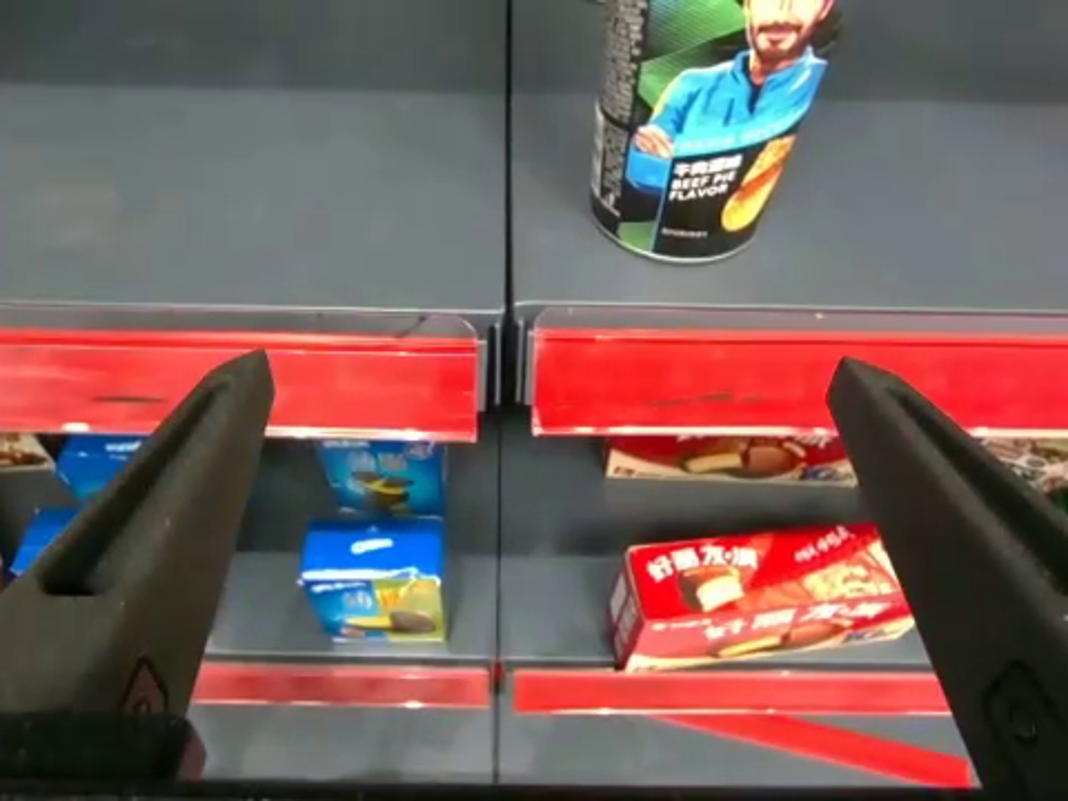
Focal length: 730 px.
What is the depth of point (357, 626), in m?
0.533
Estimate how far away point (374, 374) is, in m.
0.260
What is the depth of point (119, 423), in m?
0.267
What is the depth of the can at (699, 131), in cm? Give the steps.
Real span ≈ 6.7 cm
Opposite edges: (595, 131), (797, 131)
Span in the image = 797 − 595 = 202 px
Depth = focal length × real span / span in the image = 730 × 6.7 / 202 = 24.2 cm
